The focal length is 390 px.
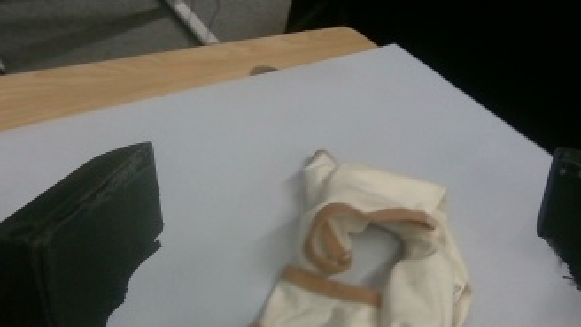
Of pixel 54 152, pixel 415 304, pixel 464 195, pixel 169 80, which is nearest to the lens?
pixel 415 304

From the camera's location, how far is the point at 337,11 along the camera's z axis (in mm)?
1472

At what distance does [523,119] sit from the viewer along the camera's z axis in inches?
33.22

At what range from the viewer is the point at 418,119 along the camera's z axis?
472 millimetres

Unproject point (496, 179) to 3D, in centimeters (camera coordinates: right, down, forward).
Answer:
(23.7, 1.8, 42.7)

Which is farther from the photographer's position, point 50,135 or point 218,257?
point 50,135

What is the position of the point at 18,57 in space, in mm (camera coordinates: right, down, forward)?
(-906, -357, 1318)

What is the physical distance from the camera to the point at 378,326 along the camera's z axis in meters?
0.248

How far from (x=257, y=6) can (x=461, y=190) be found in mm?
1908

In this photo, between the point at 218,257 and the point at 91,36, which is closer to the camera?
the point at 218,257

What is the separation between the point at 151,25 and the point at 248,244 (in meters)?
1.612

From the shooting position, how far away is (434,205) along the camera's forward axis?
12.35 inches

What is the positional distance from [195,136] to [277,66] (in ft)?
0.663

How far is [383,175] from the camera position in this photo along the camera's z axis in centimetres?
31.8

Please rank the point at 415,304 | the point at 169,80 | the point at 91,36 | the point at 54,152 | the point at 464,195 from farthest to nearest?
1. the point at 91,36
2. the point at 169,80
3. the point at 464,195
4. the point at 54,152
5. the point at 415,304

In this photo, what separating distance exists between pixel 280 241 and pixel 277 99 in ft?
0.591

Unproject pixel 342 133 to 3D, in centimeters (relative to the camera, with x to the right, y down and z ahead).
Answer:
(5.7, -3.3, 41.1)

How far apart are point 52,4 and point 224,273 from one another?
1.743m

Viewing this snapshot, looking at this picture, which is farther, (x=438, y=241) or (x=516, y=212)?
(x=516, y=212)

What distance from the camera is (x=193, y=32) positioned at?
5.439 ft

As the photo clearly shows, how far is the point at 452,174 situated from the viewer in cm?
41.3

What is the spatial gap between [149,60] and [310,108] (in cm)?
19.5

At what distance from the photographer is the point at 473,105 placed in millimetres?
539
